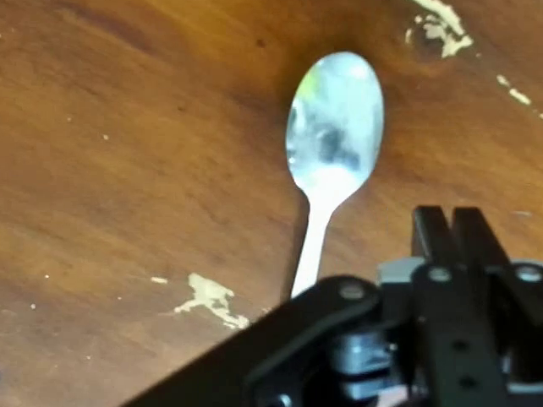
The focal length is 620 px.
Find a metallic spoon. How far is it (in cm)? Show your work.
Position in the image: (335, 122)
Edge pixels: (290, 174), (370, 174)
Size in the image = 370 - 290 = 80 px
Actual size ~ 2.6 cm
Depth = focal length * actual size / size in the image = 620 * 2.6 / 80 = 20.1 cm
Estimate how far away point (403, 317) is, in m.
0.12
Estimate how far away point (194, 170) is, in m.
0.21
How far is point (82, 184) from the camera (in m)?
0.21
